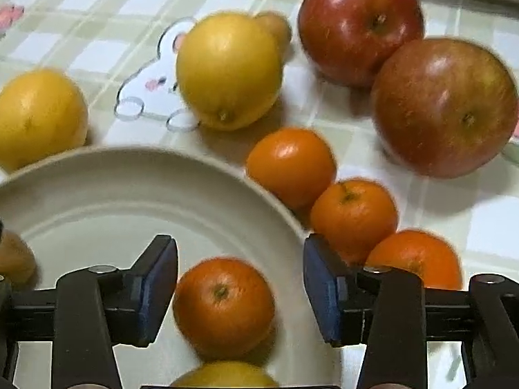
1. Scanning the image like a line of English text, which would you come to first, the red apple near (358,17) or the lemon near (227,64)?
the lemon
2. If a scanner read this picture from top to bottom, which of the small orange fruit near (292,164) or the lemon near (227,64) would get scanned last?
the small orange fruit
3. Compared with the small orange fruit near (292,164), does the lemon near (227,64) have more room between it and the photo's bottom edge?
yes
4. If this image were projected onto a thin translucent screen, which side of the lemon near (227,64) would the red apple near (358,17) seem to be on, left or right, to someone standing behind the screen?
left
